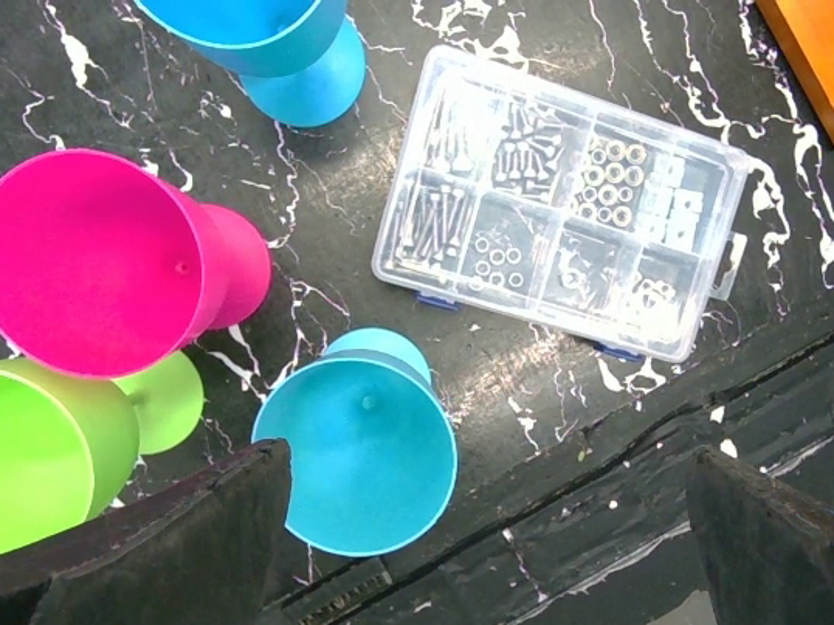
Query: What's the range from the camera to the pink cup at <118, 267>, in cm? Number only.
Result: 32.2
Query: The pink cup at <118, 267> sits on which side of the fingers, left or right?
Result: left
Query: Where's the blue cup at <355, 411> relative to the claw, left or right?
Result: left
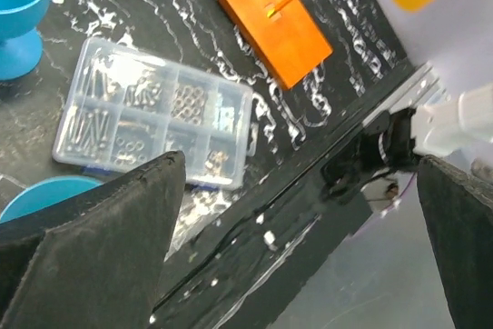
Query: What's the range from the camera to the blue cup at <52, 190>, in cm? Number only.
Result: 26.5
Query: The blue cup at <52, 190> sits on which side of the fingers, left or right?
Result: left
